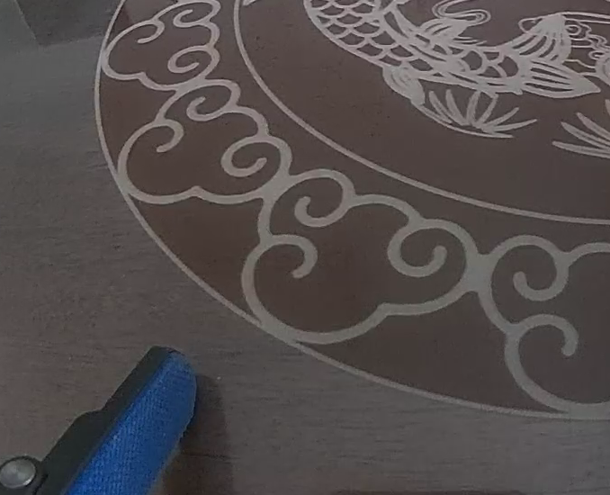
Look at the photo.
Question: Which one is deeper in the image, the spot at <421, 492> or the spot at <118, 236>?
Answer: the spot at <118, 236>

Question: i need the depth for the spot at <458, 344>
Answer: 117 millimetres

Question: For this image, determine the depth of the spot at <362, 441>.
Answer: 111 millimetres

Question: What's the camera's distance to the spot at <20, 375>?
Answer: 133 millimetres

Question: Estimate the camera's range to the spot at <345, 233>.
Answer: 136 millimetres

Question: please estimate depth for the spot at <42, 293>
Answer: 145 millimetres

